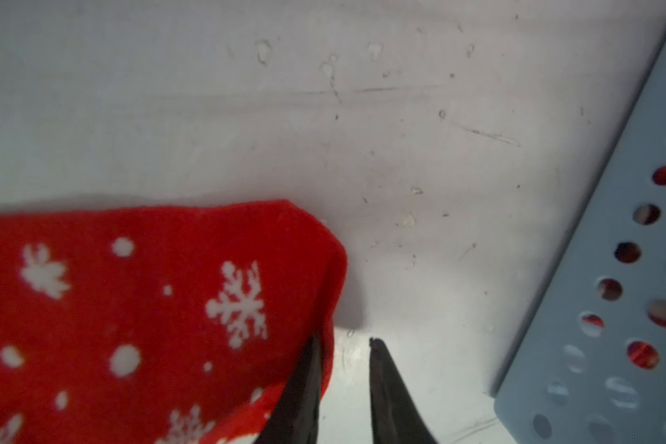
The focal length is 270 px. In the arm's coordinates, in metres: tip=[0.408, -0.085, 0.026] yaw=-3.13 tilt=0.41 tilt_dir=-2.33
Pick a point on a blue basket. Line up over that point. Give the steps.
Blue basket: at (606, 217)
Going straight down, the gripper lands at: (344, 342)
Offset right in the picture ≈ 0.108 m
Offset up in the picture ≈ 0.042 m
Picture right, in the arm's axes = (cos(yaw), sin(yaw)) = (cos(-3.13), sin(-3.13)) = (-1.000, -0.012)
Picture up, in the arm's axes = (-sin(yaw), cos(yaw)) = (0.012, -1.000)
Move = offset right × picture right + offset up × picture up = 0.108 × (-1.000, -0.012) + 0.042 × (0.012, -1.000) = (-0.107, -0.043) m
Goal = tip + move = (0.408, -0.085) + (-0.107, -0.043) = (0.301, -0.128) m
Length of the move = √((-0.107)² + (-0.043)²) = 0.115 m
Lined up already (within 0.02 m)? 0.115 ≥ 0.02, so no
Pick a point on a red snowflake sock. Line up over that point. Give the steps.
Red snowflake sock: at (140, 299)
Going straight down, the gripper lands at: (344, 342)
Offset right in the picture ≈ -0.060 m
Offset up in the picture ≈ 0.030 m
Picture right, in the arm's axes = (cos(yaw), sin(yaw)) = (cos(-3.13), sin(-3.13)) = (-1.000, -0.012)
Picture up, in the arm's axes = (-sin(yaw), cos(yaw)) = (0.012, -1.000)
Move = offset right × picture right + offset up × picture up = -0.060 × (-1.000, -0.012) + 0.030 × (0.012, -1.000) = (0.060, -0.029) m
Goal = tip + move = (0.408, -0.085) + (0.060, -0.029) = (0.468, -0.114) m
Length of the move = √(0.060² + (-0.029)²) = 0.067 m
Lined up already (within 0.02 m)? 0.067 ≥ 0.02, so no
